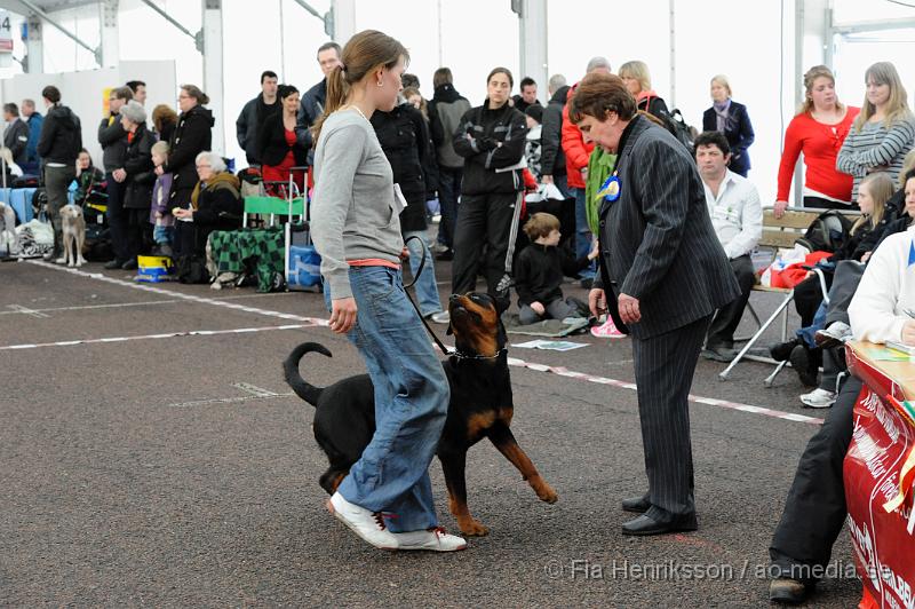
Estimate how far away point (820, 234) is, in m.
7.95
